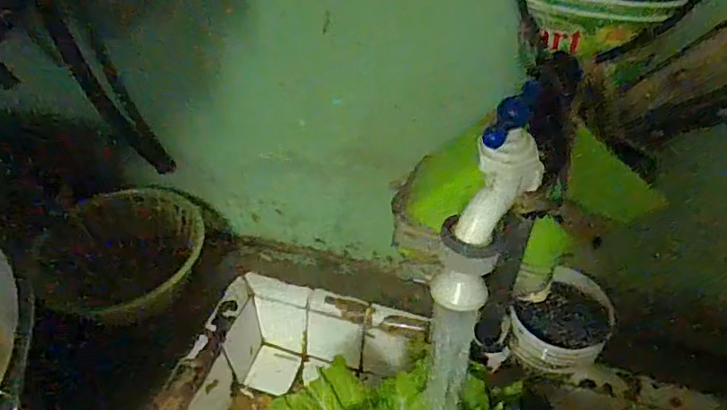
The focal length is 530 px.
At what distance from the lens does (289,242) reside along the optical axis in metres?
0.757

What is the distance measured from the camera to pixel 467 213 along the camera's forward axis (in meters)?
0.323

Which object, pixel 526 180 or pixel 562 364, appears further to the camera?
pixel 562 364

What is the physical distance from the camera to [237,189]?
2.367 feet

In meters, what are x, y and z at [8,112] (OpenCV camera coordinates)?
(-0.377, -0.098, 0.559)

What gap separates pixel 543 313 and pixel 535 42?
1.114 feet

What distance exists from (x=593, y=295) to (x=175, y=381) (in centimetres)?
49.0

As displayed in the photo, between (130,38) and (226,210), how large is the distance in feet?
0.814

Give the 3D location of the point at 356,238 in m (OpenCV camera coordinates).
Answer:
(-0.009, 0.046, 0.726)

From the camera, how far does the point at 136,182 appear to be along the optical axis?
26.65 inches

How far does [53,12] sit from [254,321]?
0.454 metres

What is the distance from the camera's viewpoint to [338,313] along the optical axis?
0.702 metres

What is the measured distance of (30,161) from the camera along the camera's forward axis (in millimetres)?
582

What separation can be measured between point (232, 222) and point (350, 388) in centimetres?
29.4

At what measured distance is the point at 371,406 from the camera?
21.44 inches

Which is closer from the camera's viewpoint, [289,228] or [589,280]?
[589,280]

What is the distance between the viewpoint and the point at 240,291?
2.358 feet

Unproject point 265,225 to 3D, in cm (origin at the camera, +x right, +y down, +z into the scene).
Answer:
(-14.0, 3.0, 74.7)

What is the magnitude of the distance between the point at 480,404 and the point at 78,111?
547 mm

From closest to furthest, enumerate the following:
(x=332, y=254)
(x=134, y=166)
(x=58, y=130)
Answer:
1. (x=58, y=130)
2. (x=134, y=166)
3. (x=332, y=254)

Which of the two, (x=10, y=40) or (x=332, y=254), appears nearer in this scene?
(x=10, y=40)

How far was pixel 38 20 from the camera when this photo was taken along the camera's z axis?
0.562 metres

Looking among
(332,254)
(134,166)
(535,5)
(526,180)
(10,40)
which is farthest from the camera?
(332,254)
